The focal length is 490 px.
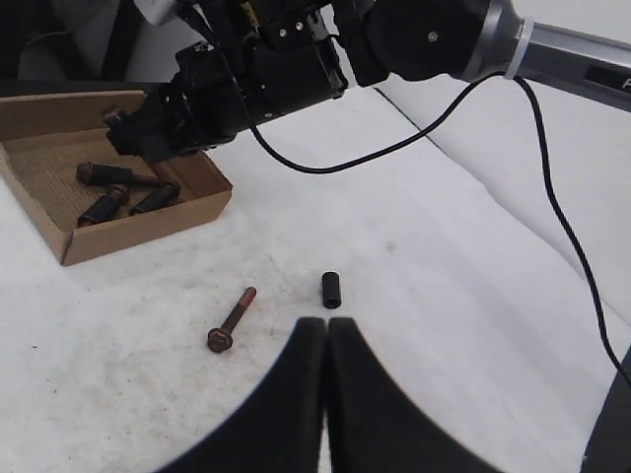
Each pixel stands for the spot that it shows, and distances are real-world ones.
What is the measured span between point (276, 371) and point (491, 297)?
1.901ft

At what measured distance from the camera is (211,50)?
1.098 ft

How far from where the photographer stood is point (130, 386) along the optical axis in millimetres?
330

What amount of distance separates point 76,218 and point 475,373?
1.328 feet

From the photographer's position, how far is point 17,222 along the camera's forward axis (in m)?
0.38

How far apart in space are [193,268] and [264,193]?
0.495ft

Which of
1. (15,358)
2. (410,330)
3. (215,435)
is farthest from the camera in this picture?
(410,330)

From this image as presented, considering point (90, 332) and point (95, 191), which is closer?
point (90, 332)

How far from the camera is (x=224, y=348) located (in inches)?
14.70

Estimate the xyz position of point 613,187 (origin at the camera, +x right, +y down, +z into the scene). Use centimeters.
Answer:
(42.6, -4.0, 70.5)

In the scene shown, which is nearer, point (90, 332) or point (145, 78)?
point (90, 332)

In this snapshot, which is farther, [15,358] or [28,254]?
[28,254]

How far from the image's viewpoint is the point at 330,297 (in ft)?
1.51

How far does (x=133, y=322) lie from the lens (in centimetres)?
36.4

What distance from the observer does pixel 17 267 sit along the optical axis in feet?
1.15

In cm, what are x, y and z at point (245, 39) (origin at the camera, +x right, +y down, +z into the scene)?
(-4.7, -11.5, 31.9)

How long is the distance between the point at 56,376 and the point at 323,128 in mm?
511

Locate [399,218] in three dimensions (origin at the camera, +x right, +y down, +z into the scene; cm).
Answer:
(11.1, 0.4, 64.9)

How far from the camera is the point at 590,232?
0.74 metres

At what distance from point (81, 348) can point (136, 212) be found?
131 millimetres

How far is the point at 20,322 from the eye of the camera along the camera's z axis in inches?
12.82

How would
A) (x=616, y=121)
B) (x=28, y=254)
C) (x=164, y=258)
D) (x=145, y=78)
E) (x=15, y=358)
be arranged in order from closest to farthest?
(x=15, y=358) → (x=28, y=254) → (x=164, y=258) → (x=616, y=121) → (x=145, y=78)

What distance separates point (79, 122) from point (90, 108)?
0.055 feet
